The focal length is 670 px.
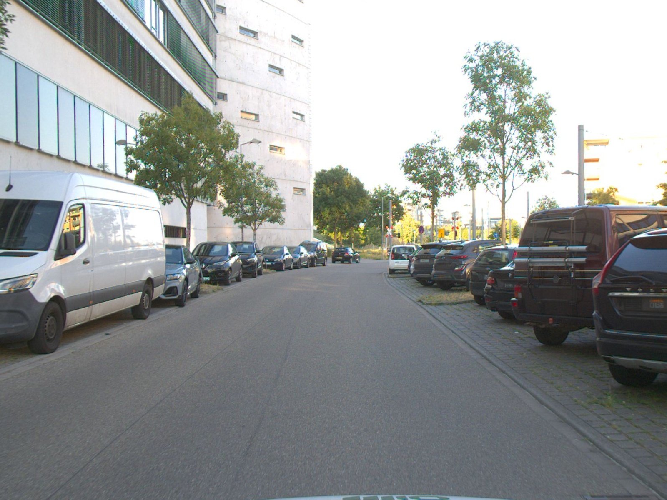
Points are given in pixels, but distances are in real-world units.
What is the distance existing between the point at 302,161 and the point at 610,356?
5418 centimetres

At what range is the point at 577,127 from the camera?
30.3 metres

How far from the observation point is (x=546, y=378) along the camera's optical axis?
771 cm

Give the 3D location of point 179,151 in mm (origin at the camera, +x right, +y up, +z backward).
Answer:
(-4650, 2822, -20495)

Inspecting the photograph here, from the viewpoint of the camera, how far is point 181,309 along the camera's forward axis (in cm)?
1585

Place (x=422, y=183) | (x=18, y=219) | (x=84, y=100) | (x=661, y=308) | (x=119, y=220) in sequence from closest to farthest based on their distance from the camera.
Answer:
(x=661, y=308) < (x=18, y=219) < (x=119, y=220) < (x=84, y=100) < (x=422, y=183)

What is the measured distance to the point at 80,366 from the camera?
8.44 meters

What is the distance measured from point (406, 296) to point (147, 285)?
30.3 feet

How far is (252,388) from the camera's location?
7.35 metres

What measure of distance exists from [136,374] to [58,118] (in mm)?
18258

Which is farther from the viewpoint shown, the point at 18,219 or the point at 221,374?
the point at 18,219

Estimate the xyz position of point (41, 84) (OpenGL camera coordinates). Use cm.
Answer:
(-879, 476, -2065)

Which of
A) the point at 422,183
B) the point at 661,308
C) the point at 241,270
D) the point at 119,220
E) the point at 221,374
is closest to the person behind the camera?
the point at 661,308

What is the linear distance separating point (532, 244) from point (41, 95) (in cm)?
1677

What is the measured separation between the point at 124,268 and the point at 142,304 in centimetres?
152

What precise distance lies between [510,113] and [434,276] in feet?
19.9

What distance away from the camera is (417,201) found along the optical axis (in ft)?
112

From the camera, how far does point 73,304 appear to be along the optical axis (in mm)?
10042

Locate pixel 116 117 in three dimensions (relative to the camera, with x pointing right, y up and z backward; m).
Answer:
(-8.71, 5.10, -27.46)

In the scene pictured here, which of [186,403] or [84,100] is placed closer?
[186,403]

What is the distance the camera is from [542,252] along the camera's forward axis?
9.15m

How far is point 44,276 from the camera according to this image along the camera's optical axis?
911 centimetres

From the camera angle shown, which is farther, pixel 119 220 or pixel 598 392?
pixel 119 220
